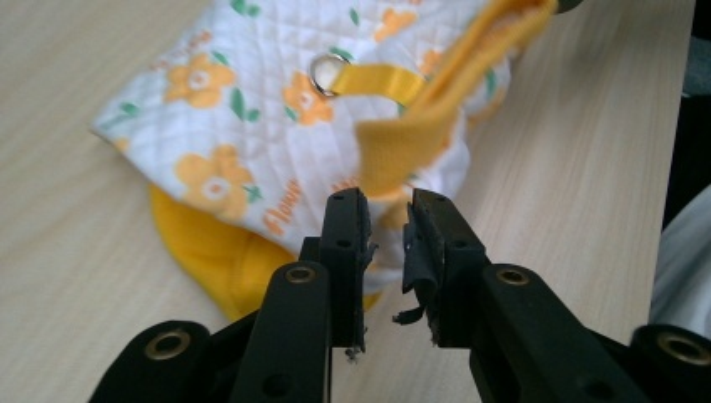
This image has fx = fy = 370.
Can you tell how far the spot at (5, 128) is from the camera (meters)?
0.177 m

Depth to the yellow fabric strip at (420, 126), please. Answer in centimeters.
13.1 cm

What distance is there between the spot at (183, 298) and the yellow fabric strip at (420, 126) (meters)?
0.118 m

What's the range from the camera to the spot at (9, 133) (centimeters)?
17.6 cm

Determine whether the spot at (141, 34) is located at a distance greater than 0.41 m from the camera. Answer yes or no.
No

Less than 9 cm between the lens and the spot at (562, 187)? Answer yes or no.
No

